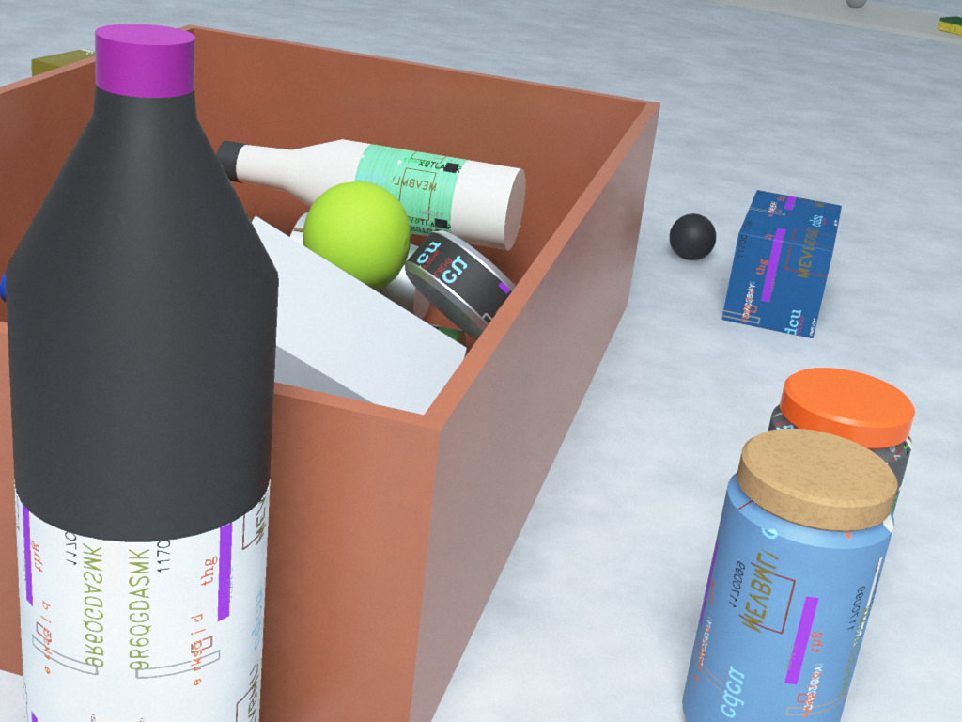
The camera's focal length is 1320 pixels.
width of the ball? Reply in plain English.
About 4.2 cm.
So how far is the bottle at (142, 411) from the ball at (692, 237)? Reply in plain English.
~84.0 cm
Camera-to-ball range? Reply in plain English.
It's 118.9 cm away.
